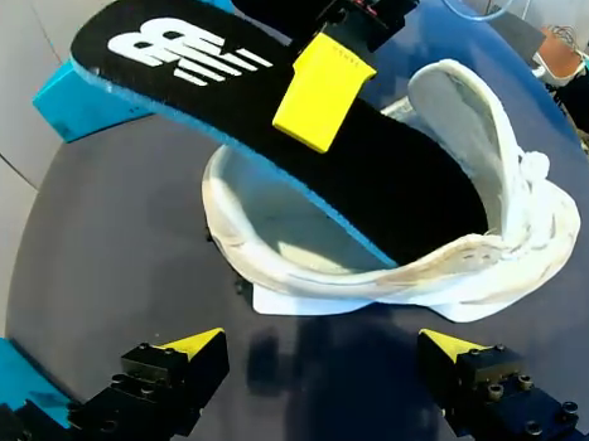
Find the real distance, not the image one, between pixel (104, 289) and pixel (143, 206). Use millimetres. 102 mm
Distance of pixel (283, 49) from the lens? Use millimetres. 92 mm
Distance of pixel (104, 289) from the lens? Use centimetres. 22.7 cm
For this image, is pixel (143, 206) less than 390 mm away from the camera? yes
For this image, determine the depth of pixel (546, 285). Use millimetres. 157 mm
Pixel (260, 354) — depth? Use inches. 7.1 in
